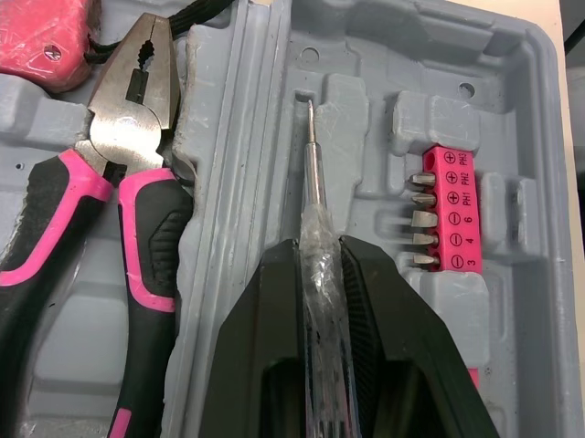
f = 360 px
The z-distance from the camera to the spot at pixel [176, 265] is 11 cm.
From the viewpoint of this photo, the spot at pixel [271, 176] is 12 cm away.
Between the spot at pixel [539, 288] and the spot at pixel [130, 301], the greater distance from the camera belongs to the spot at pixel [539, 288].
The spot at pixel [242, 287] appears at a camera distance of 11 cm.
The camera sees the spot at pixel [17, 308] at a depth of 10 cm.
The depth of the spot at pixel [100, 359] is 11 cm.
